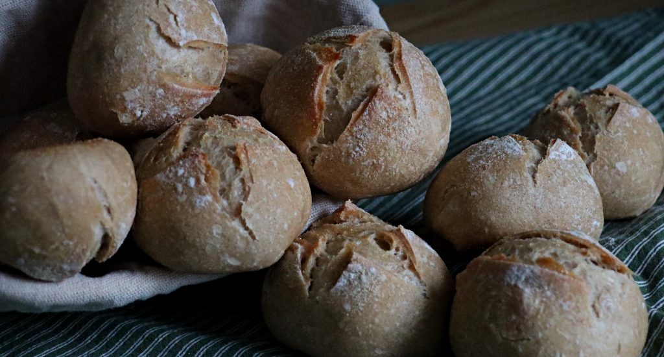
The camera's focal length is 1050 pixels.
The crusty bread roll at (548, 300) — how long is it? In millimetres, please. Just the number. 85
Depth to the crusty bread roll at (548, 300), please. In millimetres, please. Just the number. 466
